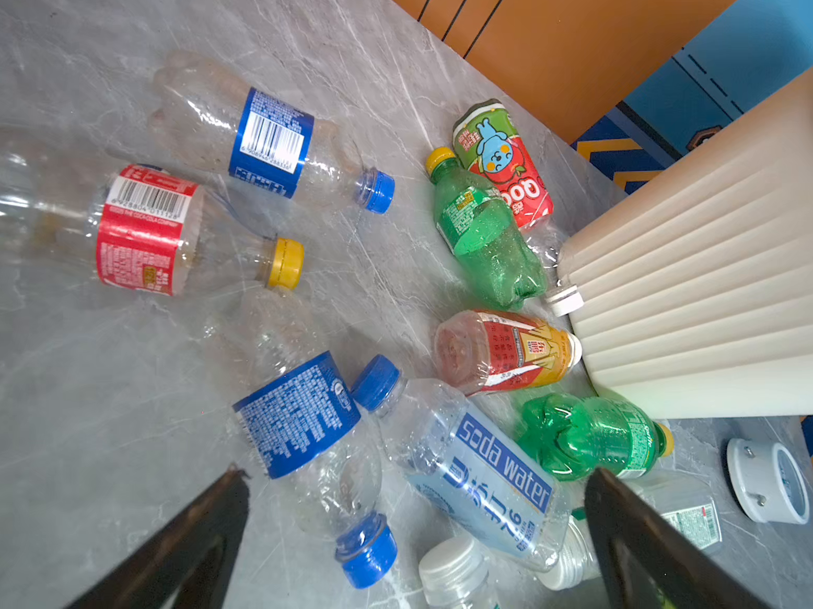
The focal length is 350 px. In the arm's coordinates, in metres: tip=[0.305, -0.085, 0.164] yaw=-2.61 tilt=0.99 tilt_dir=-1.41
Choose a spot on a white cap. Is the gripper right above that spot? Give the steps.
White cap: at (453, 568)
Going straight down, the gripper lands at: (315, 480)
Offset right in the picture ~ 0.090 m
Offset up in the picture ~ -0.046 m
Picture right, in the arm's axes = (cos(yaw), sin(yaw)) = (cos(-2.61), sin(-2.61)) = (-0.862, -0.507)
Picture up, in the arm's axes = (-sin(yaw), cos(yaw)) = (0.507, -0.862)
Move = offset right * picture right + offset up * picture up = 0.090 * (-0.862, -0.507) + (-0.046) * (0.507, -0.862) = (-0.101, -0.006) m
Target = tip + move = (0.305, -0.085) + (-0.101, -0.006) = (0.204, -0.091) m
Length of the move = sqrt((-0.101)**2 + (-0.006)**2) = 0.101 m
Lined up (within 0.02 m)? 0.101 >= 0.02, so no
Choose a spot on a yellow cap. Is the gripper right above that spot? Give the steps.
Yellow cap: at (289, 251)
Going straight down, the gripper lands at: (315, 480)
Offset right in the picture ~ -0.027 m
Offset up in the picture ~ 0.117 m
Picture right, in the arm's axes = (cos(yaw), sin(yaw)) = (cos(-2.61), sin(-2.61)) = (-0.862, -0.507)
Picture up, in the arm's axes = (-sin(yaw), cos(yaw)) = (0.507, -0.862)
Move = offset right * picture right + offset up * picture up = -0.027 * (-0.862, -0.507) + 0.117 * (0.507, -0.862) = (0.083, -0.087) m
Target = tip + move = (0.305, -0.085) + (0.083, -0.087) = (0.388, -0.172) m
Length of the move = sqrt(0.083**2 + (-0.087)**2) = 0.120 m
Lined up (within 0.02 m)? 0.120 >= 0.02, so no
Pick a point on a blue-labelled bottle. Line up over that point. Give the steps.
Blue-labelled bottle: at (463, 464)
Going straight down, the gripper lands at: (315, 480)
Offset right in the picture ~ 0.087 m
Offset up in the picture ~ 0.006 m
Picture right, in the arm's axes = (cos(yaw), sin(yaw)) = (cos(-2.61), sin(-2.61)) = (-0.862, -0.507)
Picture up, in the arm's axes = (-sin(yaw), cos(yaw)) = (0.507, -0.862)
Move = offset right * picture right + offset up * picture up = 0.087 * (-0.862, -0.507) + 0.006 * (0.507, -0.862) = (-0.072, -0.049) m
Target = tip + move = (0.305, -0.085) + (-0.072, -0.049) = (0.233, -0.134) m
Length of the move = sqrt((-0.072)**2 + (-0.049)**2) = 0.087 m
Already lined up (within 0.02 m)? 0.087 >= 0.02, so no
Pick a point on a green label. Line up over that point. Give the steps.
Green label: at (460, 212)
Going straight down, the gripper lands at: (315, 480)
Offset right in the picture ~ 0.103 m
Offset up in the picture ~ 0.190 m
Picture right, in the arm's axes = (cos(yaw), sin(yaw)) = (cos(-2.61), sin(-2.61)) = (-0.862, -0.507)
Picture up, in the arm's axes = (-sin(yaw), cos(yaw)) = (0.507, -0.862)
Move = offset right * picture right + offset up * picture up = 0.103 * (-0.862, -0.507) + 0.190 * (0.507, -0.862) = (0.008, -0.216) m
Target = tip + move = (0.305, -0.085) + (0.008, -0.216) = (0.313, -0.301) m
Length of the move = sqrt(0.008**2 + (-0.216)**2) = 0.216 m
Already lined up (within 0.02 m)? 0.216 >= 0.02, so no
